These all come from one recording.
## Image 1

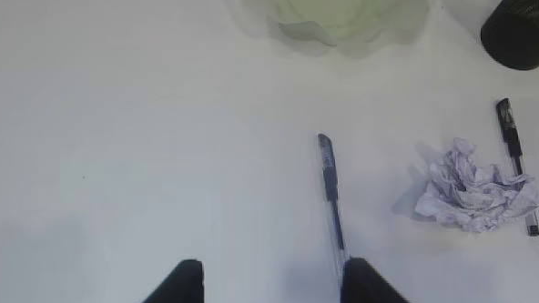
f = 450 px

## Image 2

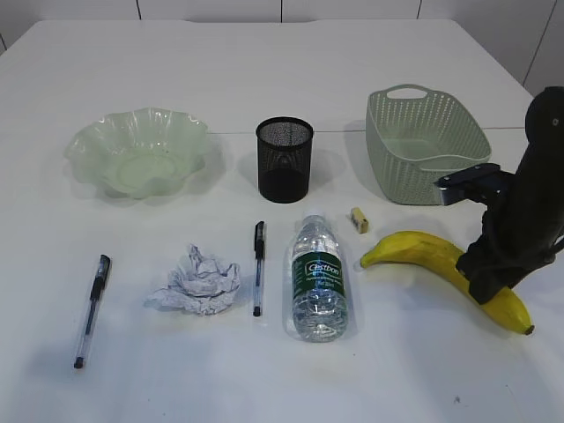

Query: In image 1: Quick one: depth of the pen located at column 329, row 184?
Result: 41.5 cm
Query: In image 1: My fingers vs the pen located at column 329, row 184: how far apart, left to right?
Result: right: 5.6 cm
